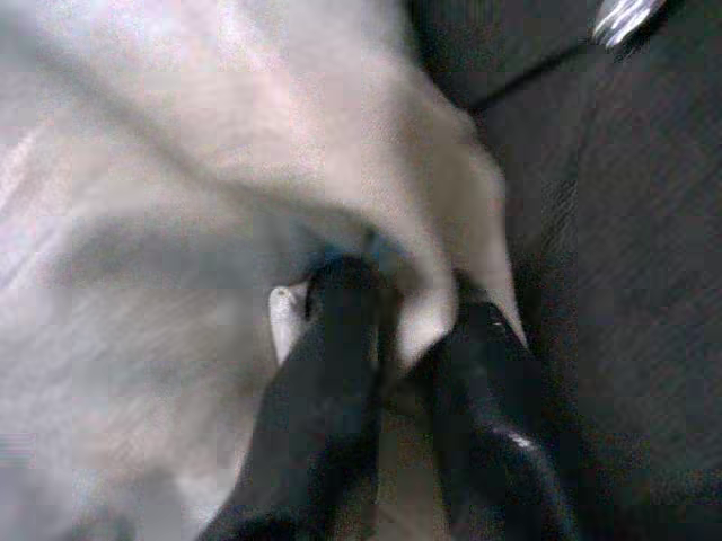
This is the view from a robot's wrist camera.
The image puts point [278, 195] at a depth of 0.08 meters.
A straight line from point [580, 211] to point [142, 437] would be 0.10 meters long.
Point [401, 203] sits 0.08 meters from the camera.
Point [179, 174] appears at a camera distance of 0.08 meters.
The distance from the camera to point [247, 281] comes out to 0.08 meters.
